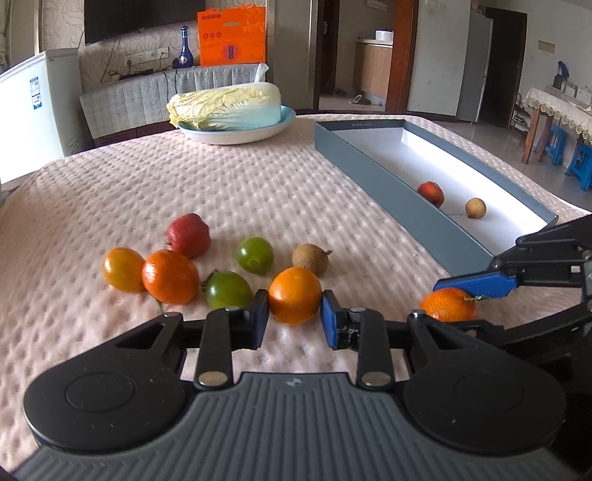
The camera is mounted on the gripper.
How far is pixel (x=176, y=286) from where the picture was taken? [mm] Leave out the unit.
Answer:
158
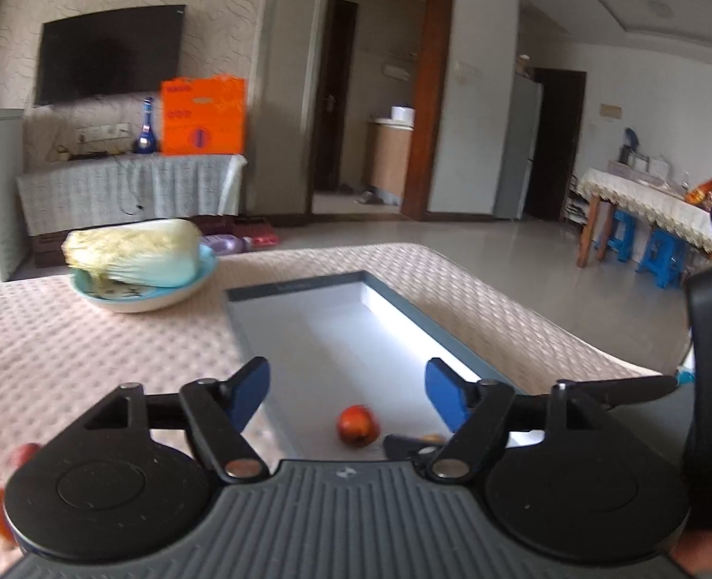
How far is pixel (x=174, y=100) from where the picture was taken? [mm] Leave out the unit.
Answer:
1272
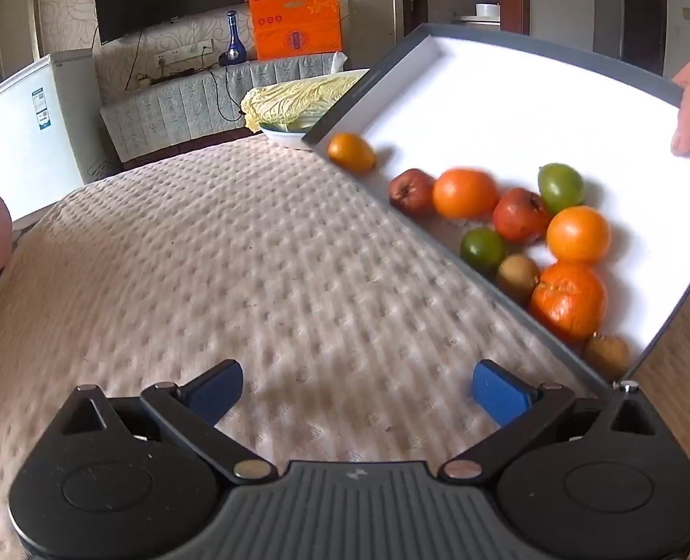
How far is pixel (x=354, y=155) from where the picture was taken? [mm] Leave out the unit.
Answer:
296
